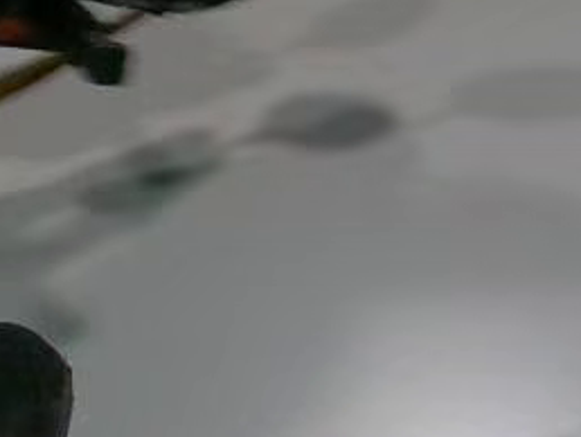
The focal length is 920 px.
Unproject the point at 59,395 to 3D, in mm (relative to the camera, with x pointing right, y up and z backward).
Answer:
(-24, -19, -96)

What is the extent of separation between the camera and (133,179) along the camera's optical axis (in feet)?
1.02

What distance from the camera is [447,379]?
24.1cm

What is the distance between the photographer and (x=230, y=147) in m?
0.33

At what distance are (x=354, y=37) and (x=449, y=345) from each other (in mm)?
177

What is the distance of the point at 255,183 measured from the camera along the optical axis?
310mm

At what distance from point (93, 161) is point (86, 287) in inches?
2.47

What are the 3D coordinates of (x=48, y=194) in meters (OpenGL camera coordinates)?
(-0.080, 0.007, -0.306)

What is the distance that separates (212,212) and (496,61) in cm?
14.5

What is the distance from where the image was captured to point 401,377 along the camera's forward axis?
0.24 m

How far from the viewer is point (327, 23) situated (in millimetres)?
396

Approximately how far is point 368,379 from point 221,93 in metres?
0.15

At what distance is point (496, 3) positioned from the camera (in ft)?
1.35

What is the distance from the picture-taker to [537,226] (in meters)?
0.29

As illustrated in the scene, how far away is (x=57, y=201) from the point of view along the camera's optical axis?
0.996ft

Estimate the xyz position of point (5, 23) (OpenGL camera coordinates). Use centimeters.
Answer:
(-8.2, 5.6, -27.1)

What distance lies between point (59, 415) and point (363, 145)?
9.48 inches
